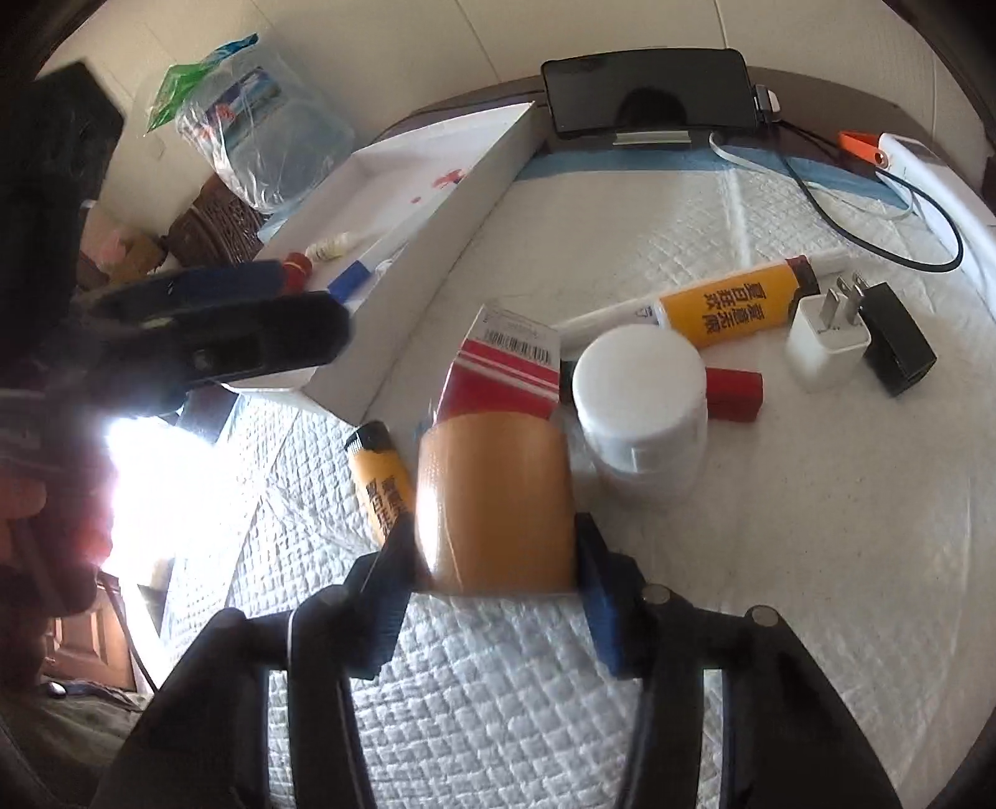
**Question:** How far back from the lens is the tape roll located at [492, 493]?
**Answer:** 9.5 centimeters

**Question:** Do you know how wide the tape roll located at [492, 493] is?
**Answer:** 4.3 centimeters

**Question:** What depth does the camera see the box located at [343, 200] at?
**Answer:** 37.3 centimeters

